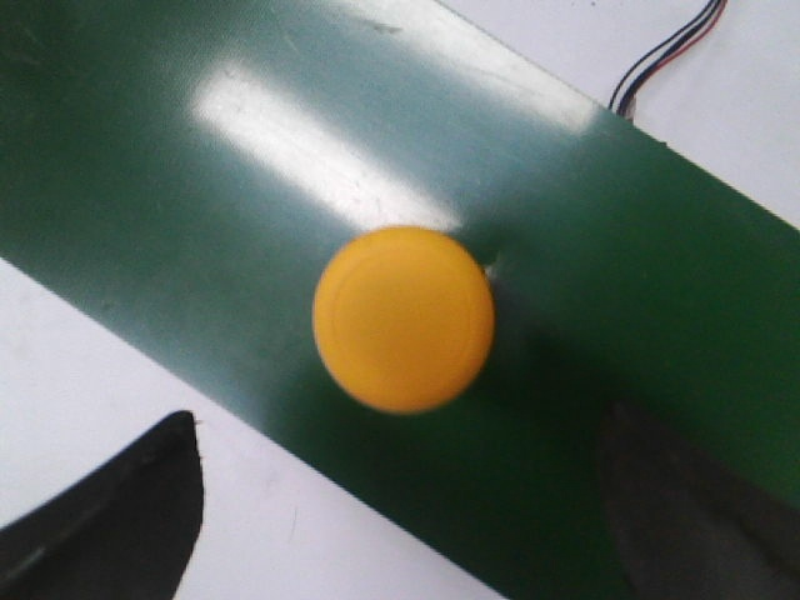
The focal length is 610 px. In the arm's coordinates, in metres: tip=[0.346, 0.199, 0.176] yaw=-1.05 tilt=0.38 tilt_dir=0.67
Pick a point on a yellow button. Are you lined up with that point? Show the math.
Yellow button: pixel (404, 306)
Spot straight below the gripper: (426, 386)
Gap right in the image ≈ -0.001 m
Gap up in the image ≈ 0.027 m
Image right, in the arm's axes = (cos(yaw), sin(yaw)) = (cos(-1.05), sin(-1.05)) = (0.498, -0.867)
Image up, in the arm's axes = (-sin(yaw), cos(yaw)) = (0.867, 0.498)
Move = gap right × image right + gap up × image up = -0.001 × (0.498, -0.867) + 0.027 × (0.867, 0.498) = (0.023, 0.014) m
Target = tip + move = (0.346, 0.199) + (0.023, 0.014) = (0.369, 0.213) m
Length of the move = √(0.023² + 0.014²) = 0.027 m
Lined up (within 0.02 m)? 0.027 ≥ 0.02, so no
